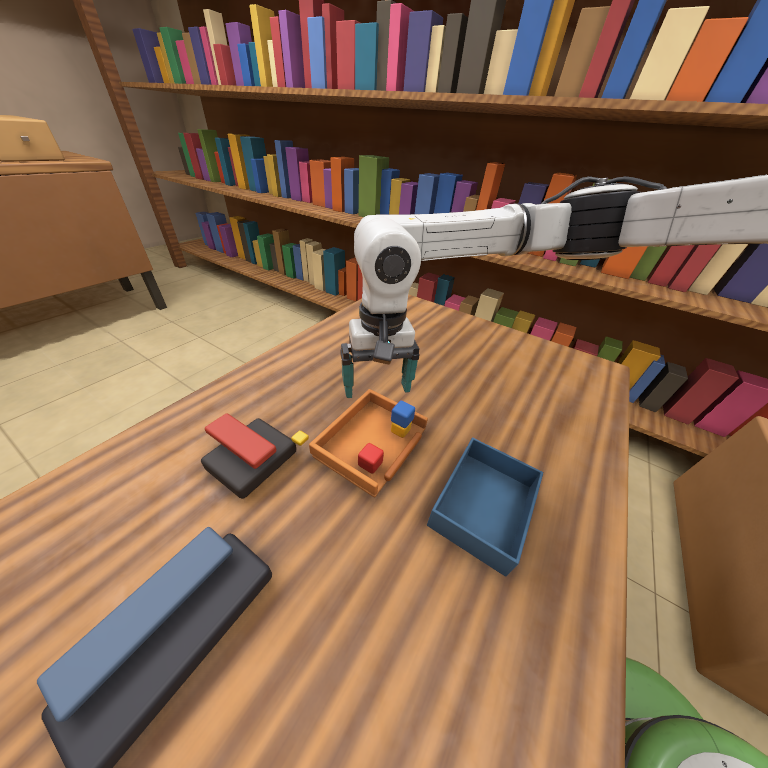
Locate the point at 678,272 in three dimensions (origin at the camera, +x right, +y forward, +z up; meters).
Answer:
(1.259, 1.284, 0.477)

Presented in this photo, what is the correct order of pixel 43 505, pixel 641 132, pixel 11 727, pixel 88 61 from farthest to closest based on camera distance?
1. pixel 88 61
2. pixel 641 132
3. pixel 43 505
4. pixel 11 727

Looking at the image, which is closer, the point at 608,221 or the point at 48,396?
the point at 608,221

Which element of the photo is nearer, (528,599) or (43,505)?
(528,599)

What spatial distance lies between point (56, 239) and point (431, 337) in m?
2.438

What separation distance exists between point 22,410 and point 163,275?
1.888 metres

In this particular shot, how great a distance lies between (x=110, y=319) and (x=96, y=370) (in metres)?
0.696

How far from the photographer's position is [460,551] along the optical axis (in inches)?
18.72

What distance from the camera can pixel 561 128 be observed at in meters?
1.629

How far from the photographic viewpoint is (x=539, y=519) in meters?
0.524

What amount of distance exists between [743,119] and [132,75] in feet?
15.188

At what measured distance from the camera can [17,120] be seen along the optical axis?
5.238 ft

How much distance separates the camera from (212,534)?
0.417m

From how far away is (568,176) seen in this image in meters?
1.332

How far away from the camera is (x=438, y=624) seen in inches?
15.88

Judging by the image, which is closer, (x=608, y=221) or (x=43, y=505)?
(x=608, y=221)

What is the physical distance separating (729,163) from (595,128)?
0.611 meters

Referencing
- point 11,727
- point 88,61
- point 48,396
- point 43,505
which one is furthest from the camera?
point 88,61

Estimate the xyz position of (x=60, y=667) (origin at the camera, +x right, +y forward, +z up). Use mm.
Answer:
(-334, 310, -293)

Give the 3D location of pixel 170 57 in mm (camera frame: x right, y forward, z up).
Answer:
(-1540, 2165, 2355)

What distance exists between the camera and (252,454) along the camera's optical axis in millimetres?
518

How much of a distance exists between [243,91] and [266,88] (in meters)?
0.202

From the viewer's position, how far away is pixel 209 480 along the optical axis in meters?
0.539
